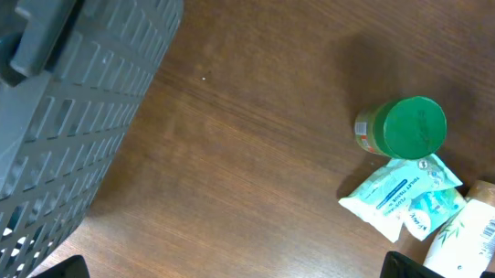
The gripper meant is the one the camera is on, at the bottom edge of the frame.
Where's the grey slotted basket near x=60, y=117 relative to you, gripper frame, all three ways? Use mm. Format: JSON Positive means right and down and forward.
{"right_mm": -109, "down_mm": -19, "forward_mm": 105}
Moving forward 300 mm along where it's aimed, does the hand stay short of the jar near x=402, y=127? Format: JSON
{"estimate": false}
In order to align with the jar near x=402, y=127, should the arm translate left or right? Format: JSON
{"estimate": "right"}
